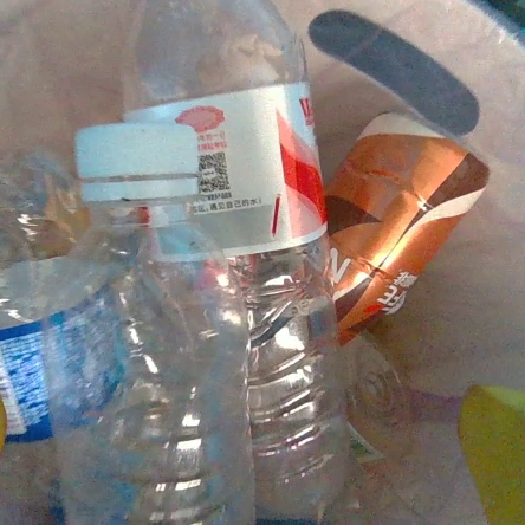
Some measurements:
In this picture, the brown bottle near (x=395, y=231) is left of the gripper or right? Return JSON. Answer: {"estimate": "right"}
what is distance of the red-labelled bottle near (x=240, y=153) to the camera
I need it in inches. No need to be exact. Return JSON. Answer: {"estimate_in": 5}
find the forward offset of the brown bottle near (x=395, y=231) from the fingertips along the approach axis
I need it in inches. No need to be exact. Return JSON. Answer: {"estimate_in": 4}
